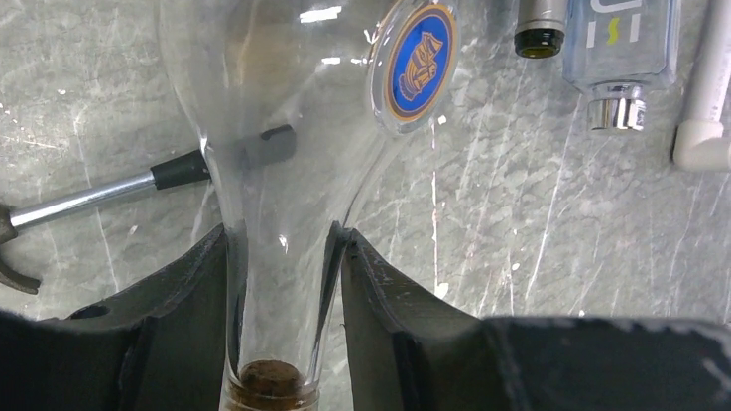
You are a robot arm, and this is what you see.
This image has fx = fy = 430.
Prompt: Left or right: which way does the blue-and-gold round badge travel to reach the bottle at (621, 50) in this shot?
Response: right

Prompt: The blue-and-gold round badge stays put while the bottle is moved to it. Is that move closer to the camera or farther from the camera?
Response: closer

